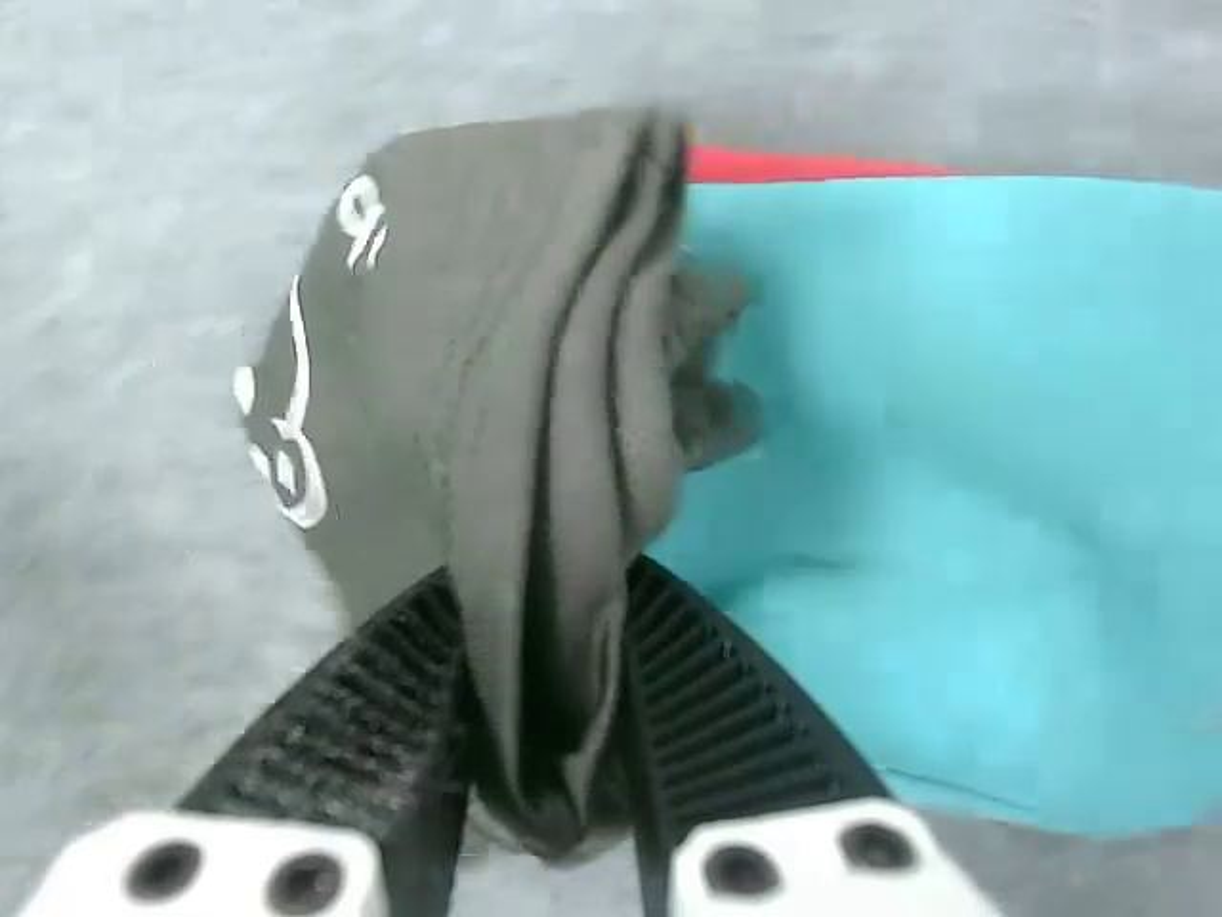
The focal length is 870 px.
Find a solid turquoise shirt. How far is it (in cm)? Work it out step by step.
Position in the image: (955, 478)
Opposite edges: (936, 178), (936, 805)
Apparent size = 805 - 178 = 627 px
Physical size ≈ 14.1 cm
Depth = focal length * physical size / apparent size = 870 * 14.1 / 627 = 19.6 cm
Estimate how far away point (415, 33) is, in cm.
26.1
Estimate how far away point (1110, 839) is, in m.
0.247
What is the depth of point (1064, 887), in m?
0.247
